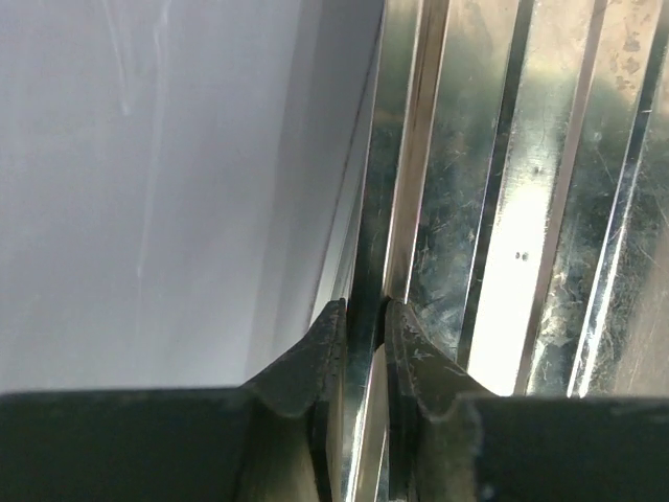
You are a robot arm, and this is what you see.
Estimate the distance between the camera and the surface at [476, 213]. -> about 6.3 in
Estimate the distance between the camera and the surface at [527, 182]. -> about 6.3 in
Estimate the distance between the camera and the surface at [508, 121]. -> about 6.2 in
Estimate the distance between the camera and the surface at [626, 358]. -> about 6.5 in
Estimate the distance between the camera and the surface at [407, 348]. -> about 3.8 in
Estimate the distance between the camera and the surface at [312, 339]. -> about 4.1 in
Say how far the surface at [382, 182] is from the surface at [626, 358]. -> about 4.8 in
